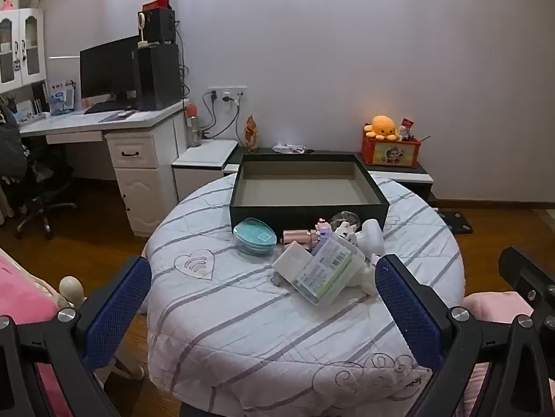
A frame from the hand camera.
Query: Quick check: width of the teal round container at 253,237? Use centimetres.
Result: 7.0cm
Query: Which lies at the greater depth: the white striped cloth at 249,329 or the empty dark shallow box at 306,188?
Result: the empty dark shallow box
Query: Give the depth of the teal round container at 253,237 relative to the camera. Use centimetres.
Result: 41.4cm
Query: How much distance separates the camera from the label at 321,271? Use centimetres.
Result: 32.0cm
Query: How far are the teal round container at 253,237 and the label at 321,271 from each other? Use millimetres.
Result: 131mm
